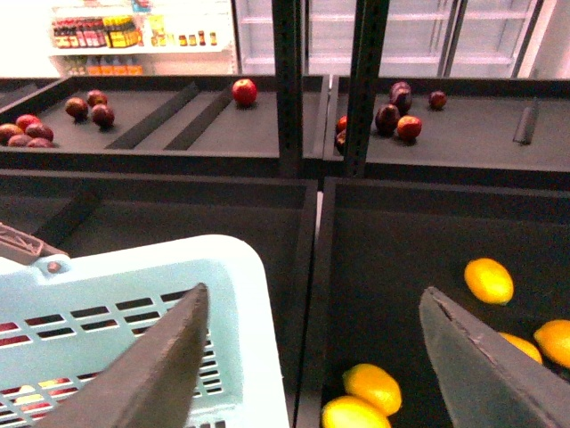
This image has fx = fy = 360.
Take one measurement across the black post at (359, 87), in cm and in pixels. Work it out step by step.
Physical size: about 5.2 cm
Edges: (350, 86), (375, 89)
Size in the image = sqrt((375 - 350)^2 + (89 - 86)^2) = 25 px
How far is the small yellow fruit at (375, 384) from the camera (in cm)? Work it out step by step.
Physical size: about 4.9 cm
Edges: (366, 401), (383, 370)
Size in the image = sqrt((383 - 366)^2 + (401 - 370)^2) = 35 px
Depth = focal length * physical size / size in the image = 360 * 4.9 / 35 = 50.4 cm
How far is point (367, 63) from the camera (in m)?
0.686
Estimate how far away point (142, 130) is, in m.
1.211
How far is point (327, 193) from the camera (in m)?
0.795
